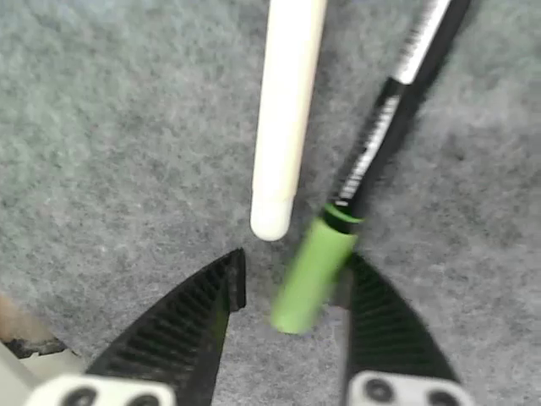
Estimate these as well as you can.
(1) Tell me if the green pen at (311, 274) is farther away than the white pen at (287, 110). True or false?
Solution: true
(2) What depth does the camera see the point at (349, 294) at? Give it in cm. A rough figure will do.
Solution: 11 cm
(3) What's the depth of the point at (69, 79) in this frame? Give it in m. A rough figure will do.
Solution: 0.10 m
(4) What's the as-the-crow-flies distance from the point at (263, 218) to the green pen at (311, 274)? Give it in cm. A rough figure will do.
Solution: 2 cm
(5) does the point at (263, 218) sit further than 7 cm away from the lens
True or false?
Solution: true
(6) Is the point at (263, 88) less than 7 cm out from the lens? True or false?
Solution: false
